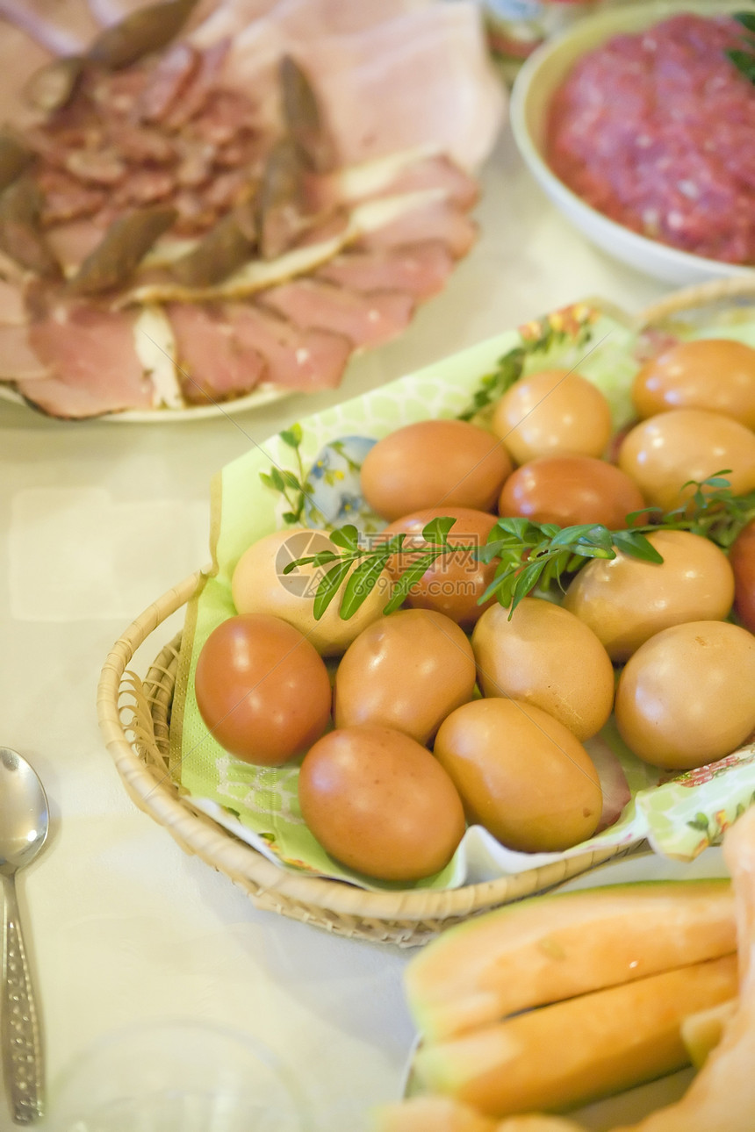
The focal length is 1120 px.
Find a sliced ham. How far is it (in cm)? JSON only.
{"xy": [342, 309], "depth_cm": 50.4}
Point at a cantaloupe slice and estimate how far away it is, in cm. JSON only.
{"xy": [564, 949], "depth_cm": 31.3}
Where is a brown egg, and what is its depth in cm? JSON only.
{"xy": [521, 775], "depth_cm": 33.7}
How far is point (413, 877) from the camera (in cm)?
33.7
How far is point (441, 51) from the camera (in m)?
0.61
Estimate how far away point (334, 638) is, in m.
0.38
